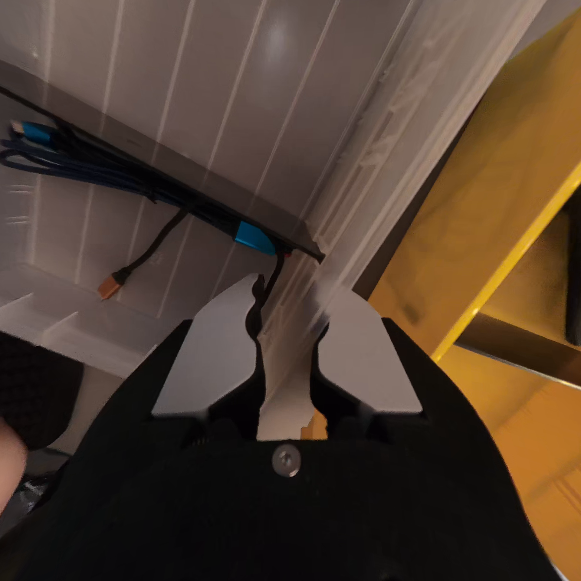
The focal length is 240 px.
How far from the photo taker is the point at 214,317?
0.096m

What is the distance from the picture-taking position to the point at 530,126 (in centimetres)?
9.2

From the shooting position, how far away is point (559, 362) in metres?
0.151

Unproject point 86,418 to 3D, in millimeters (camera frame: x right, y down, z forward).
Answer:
(-222, 140, 266)

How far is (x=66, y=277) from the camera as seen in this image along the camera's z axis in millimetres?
198

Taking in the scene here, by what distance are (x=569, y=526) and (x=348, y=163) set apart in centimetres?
29.6

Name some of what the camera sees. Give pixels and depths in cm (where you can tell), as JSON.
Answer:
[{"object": "cyan plug", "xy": [254, 237], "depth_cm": 14.2}, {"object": "black cable", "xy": [273, 276]}]

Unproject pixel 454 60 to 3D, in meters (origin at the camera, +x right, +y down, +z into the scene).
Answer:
(0.051, -0.071, 0.075)

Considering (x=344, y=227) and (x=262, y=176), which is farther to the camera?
(x=262, y=176)

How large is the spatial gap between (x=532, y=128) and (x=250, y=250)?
0.156 m

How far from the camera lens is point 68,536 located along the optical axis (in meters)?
0.043

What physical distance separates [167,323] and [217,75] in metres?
0.182

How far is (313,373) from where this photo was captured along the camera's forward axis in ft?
0.244

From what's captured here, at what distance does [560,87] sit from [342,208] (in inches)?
3.24

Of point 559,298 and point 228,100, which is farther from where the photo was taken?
point 559,298

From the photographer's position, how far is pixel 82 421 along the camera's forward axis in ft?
0.880

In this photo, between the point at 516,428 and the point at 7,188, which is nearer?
the point at 7,188

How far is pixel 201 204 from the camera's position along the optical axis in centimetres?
15.5
